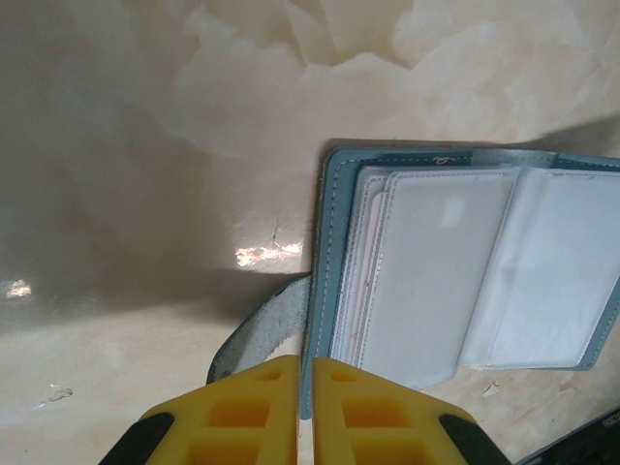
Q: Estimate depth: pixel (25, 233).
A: Roughly 8.4 centimetres from the viewpoint.
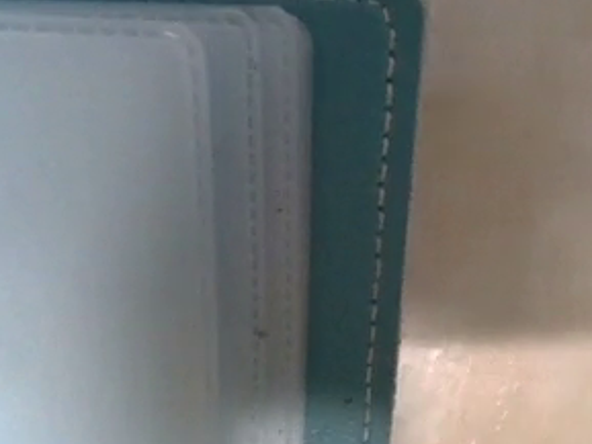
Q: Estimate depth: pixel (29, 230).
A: Roughly 10.1 centimetres from the viewpoint.
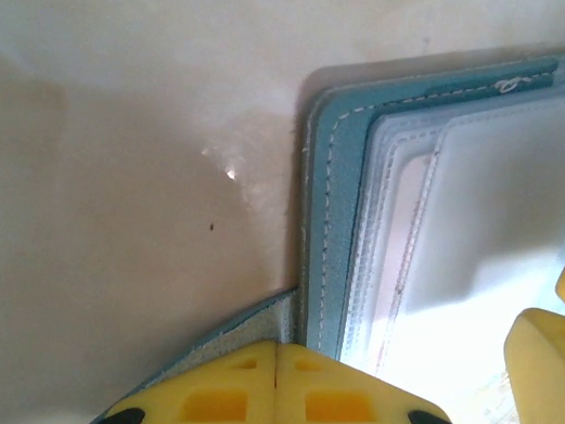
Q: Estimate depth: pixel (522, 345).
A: Roughly 9.3 centimetres from the viewpoint.
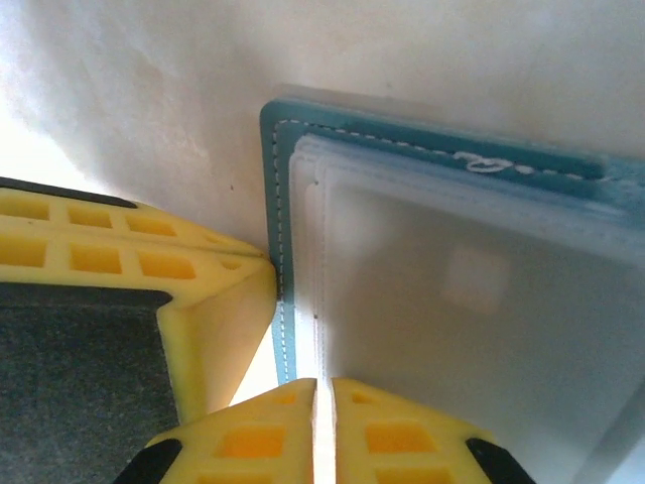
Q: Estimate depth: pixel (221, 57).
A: Roughly 8.1 centimetres from the viewpoint.
